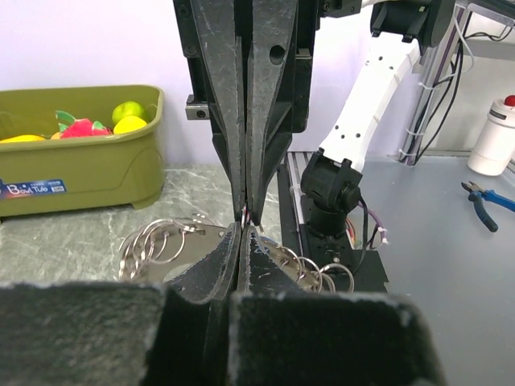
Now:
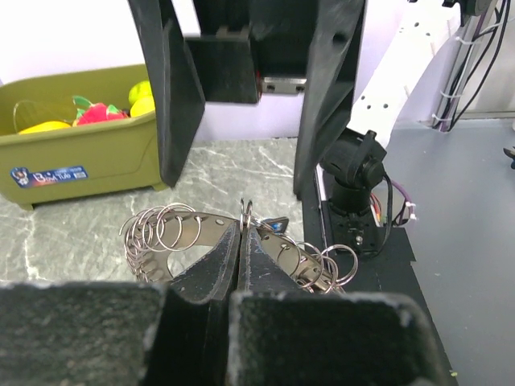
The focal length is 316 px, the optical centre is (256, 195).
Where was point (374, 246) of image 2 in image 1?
[350, 267]
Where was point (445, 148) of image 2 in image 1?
[411, 180]
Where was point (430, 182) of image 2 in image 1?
[399, 209]
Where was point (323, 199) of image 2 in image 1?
[301, 222]
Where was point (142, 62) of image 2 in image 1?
[128, 83]
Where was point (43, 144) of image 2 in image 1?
[23, 155]
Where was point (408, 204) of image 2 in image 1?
[380, 229]
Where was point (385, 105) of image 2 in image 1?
[358, 135]
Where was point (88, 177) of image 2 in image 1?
[66, 191]
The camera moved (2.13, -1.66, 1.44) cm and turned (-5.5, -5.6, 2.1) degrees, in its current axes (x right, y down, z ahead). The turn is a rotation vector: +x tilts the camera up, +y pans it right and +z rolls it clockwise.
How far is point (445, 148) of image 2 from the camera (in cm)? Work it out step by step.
Same point in image 1: (411, 180)
Lens distortion: small
Corrected for the turn = (411, 180) rotated by (5.5, 5.6, -2.1) degrees = (452, 141)
Shift in x = 452 − 445 = 7 px, too small to triangulate
Depth ≈ 65.1 cm
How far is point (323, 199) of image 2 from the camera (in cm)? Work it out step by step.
Same point in image 1: (301, 222)
Lens distortion: small
Corrected for the turn = (301, 222) rotated by (5.5, 5.6, -2.1) degrees = (333, 190)
Shift in x = 333 − 323 = 10 px
Pixels from centre = 333 − 256 = 77 px
Depth = (focal length × move right − pixels from centre × move ahead) / shift = (316 × 2.13 − 77 × 1.44) / 10 = (673.08 − 110.88) / 10 = 562.2 / 10 = 56.2 cm
